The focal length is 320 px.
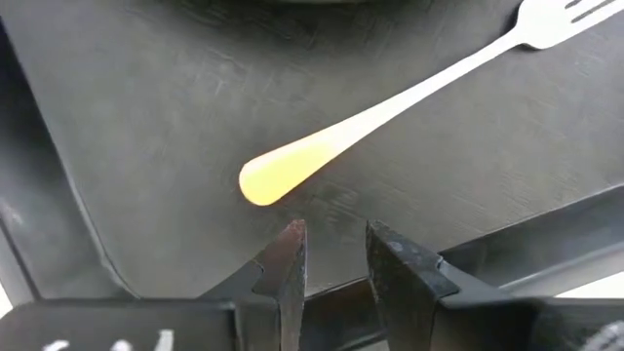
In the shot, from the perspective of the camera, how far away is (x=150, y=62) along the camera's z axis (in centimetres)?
11.9

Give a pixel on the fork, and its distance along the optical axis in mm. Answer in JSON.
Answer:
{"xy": [390, 107], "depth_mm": 126}

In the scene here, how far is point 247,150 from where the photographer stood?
0.410ft

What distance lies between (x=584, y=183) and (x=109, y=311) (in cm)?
17.9

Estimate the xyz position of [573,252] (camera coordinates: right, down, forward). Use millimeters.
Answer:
(112, 32, 133)

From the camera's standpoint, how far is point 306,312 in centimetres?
13.0

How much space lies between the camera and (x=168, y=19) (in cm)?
11.8

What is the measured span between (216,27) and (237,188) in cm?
6.2

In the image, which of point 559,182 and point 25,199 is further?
point 559,182

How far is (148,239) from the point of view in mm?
125

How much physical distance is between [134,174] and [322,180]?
0.074 m

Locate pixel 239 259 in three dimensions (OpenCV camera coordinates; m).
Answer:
(-0.029, 0.034, 0.130)

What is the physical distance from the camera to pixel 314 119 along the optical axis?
0.125 metres

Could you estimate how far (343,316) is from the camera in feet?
0.426

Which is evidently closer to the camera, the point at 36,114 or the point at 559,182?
the point at 36,114

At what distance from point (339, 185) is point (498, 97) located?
76mm

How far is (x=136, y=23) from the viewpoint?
117 millimetres
